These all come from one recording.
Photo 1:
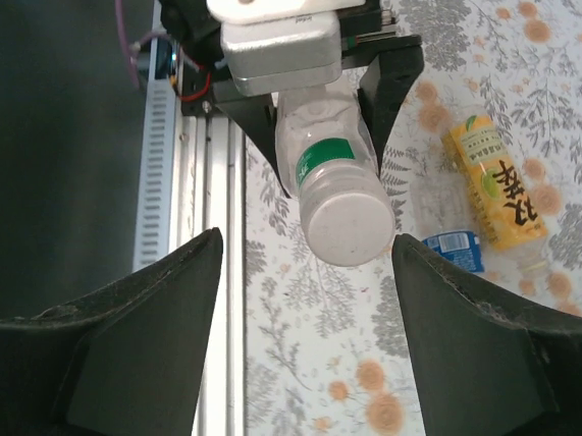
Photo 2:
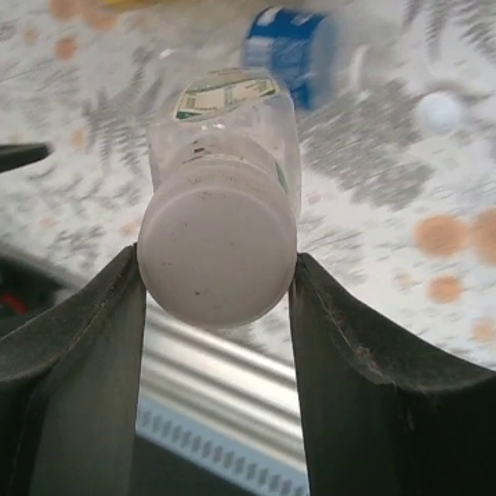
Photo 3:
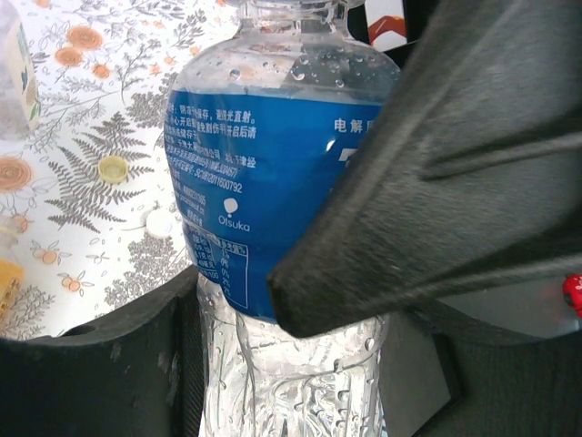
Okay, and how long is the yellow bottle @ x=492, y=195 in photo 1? 226 millimeters.
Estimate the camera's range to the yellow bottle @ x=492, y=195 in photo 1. 449 millimeters.
